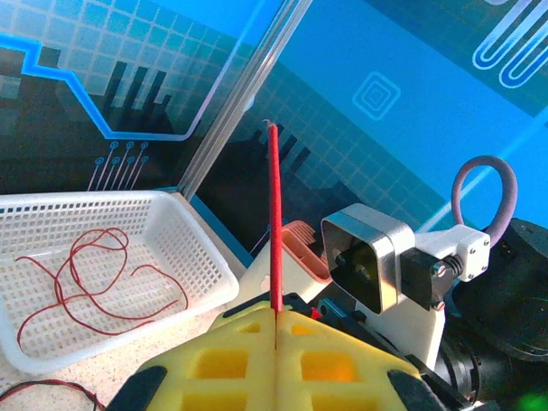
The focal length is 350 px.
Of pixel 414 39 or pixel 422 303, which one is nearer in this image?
pixel 422 303

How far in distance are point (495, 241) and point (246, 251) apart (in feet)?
2.518

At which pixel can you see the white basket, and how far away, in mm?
[194, 256], 662 mm

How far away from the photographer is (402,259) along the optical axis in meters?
0.155

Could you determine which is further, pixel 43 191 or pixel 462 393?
pixel 43 191

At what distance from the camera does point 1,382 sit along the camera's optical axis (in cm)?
41.5

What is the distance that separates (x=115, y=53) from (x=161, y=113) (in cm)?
17.5

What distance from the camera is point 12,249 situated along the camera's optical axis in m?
0.520

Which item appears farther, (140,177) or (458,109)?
(140,177)

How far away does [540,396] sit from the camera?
212 mm

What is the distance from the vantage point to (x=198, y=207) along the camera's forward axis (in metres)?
0.957

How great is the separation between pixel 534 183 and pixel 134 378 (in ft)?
2.292

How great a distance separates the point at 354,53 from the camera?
699 millimetres

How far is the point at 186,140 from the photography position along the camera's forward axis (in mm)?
841

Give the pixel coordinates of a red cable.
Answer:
[274,211]

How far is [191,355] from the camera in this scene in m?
0.068

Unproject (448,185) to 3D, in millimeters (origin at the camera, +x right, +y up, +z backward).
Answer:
(323, 37, -652)

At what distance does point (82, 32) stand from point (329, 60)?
45.8 cm

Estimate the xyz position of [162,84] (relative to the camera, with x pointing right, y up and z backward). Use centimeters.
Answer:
(-21.3, 23.0, -66.2)
